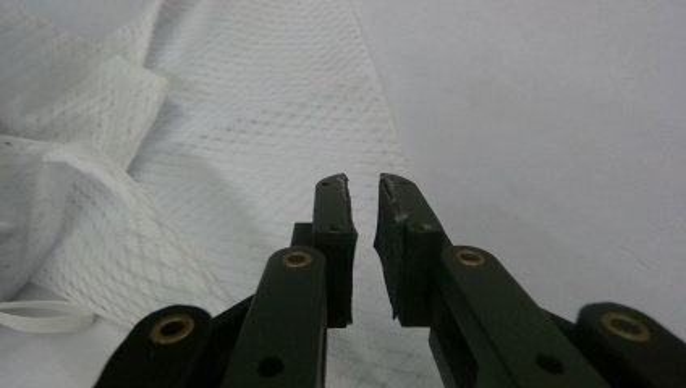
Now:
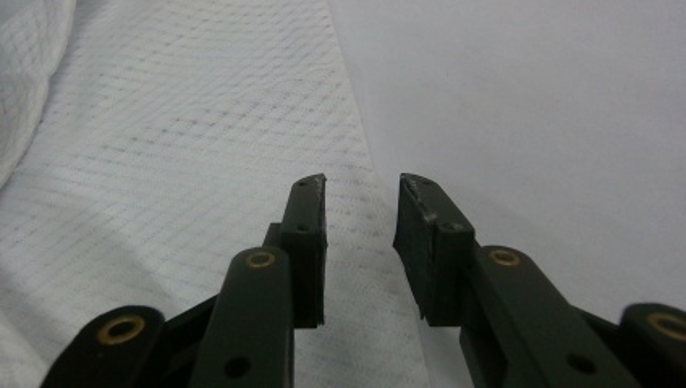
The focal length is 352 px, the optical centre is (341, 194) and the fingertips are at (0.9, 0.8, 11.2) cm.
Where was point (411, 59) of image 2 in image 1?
[430, 67]
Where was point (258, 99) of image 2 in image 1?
[305, 101]
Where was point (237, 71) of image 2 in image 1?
[289, 77]
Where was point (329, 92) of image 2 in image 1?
[364, 95]
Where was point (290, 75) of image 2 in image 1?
[331, 81]
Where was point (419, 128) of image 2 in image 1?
[440, 126]
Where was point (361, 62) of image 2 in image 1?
[389, 69]
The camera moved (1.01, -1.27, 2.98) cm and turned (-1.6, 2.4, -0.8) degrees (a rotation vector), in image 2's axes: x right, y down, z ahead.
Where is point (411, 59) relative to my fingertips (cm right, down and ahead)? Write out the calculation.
Match in image 1: (430, 67)
Lens distortion: small
Corrected for the turn = (430, 67) rotated by (1.6, -2.4, 0.8) degrees = (417, 58)
Parallax in x = 417 - 411 = 6 px, too small to triangulate
Estimated depth: about 15.1 cm
Right of the camera = (x - centre x) * depth / focal length = (411 - 341) * 15.1 / 352 = 3.0 cm
Down from the camera = (y - centre y) * depth / focal length = (59 - 194) * 15.1 / 352 = -5.8 cm
Offset = (right, down, depth) - fingertips = (3.0, -5.8, 15.1) - (0.9, 0.8, 11.2) = (2.1, -6.6, 3.9) cm
If I closed now, would that point be between the fingertips? no
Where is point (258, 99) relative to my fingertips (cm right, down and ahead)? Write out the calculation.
Match in image 1: (305, 101)
Lens distortion: small
Corrected for the turn = (305, 101) rotated by (1.6, -2.4, 0.8) degrees = (291, 89)
Parallax in x = 291 - 258 = 33 px
Pixels from centre = 291 - 341 = -50 px
Depth = (focal length * move right - pixels from centre * move ahead) / parallax = (352 * 1.01 - (-50) * 2.98) / 33 = (355.52 - (-149)) / 33 = 504.52 / 33 = 15.3 cm
Right of the camera = (x - centre x) * depth / focal length = (258 - 341) * 15.3 / 352 = -3.6 cm
Down from the camera = (y - centre y) * depth / focal length = (99 - 194) * 15.3 / 352 = -4.1 cm
Offset = (right, down, depth) - fingertips = (-3.6, -4.1, 15.3) - (0.9, 0.8, 11.2) = (-4.5, -4.9, 4.1) cm
If I closed now, would that point be between the fingertips? no
